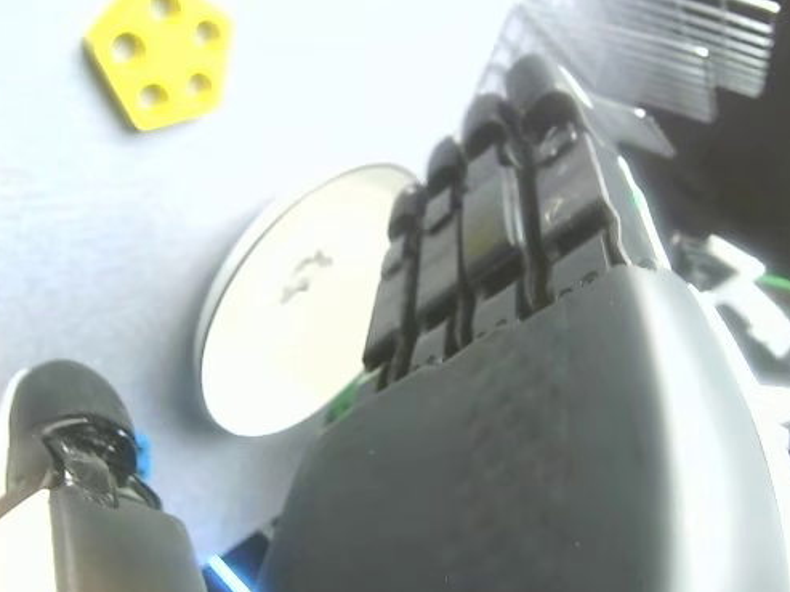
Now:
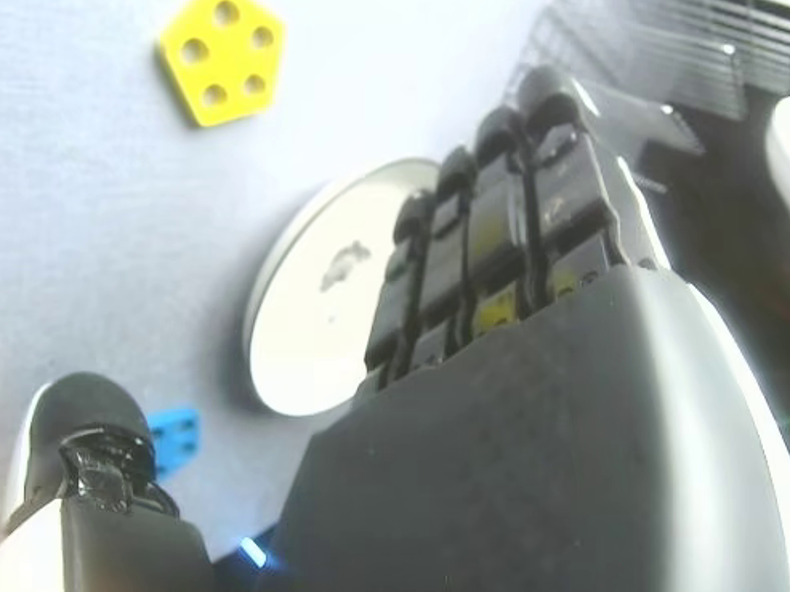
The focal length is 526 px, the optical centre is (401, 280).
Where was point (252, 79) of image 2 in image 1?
[196, 78]
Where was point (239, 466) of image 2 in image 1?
[196, 489]
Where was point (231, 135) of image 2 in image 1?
[174, 139]
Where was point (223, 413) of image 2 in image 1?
[176, 434]
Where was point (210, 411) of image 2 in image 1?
[162, 433]
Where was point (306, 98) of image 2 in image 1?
[259, 99]
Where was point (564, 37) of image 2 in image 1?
[535, 37]
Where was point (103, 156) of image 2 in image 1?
[24, 164]
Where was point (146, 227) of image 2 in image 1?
[78, 241]
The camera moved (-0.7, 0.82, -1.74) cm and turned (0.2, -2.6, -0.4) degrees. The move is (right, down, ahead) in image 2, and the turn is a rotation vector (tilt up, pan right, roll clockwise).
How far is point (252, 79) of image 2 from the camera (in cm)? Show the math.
Match in image 1: (196, 78)
Lens distortion: small
Corrected for the turn = (196, 78) rotated by (-0.2, 2.6, 0.4) degrees = (225, 82)
Parallax in x = 225 - 252 = -27 px
Pixels from centre = 225 - 401 = -176 px
Depth = (focal length * move right - pixels from centre * move ahead) / parallax = (526 * (-0.7) - (-176) * (-1.74)) / (-27) = (-368.2 - 306.24) / (-27) = -674.44 / (-27) = 25.0 cm
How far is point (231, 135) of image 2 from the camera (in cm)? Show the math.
Match in image 1: (174, 139)
Lens distortion: small
Corrected for the turn = (174, 139) rotated by (-0.2, 2.6, 0.4) degrees = (203, 142)
Parallax in x = 203 - 231 = -28 px
Pixels from centre = 203 - 401 = -198 px
Depth = (focal length * move right - pixels from centre * move ahead) / parallax = (526 * (-0.7) - (-198) * (-1.74)) / (-28) = (-368.2 - 344.52) / (-28) = -712.72 / (-28) = 25.5 cm
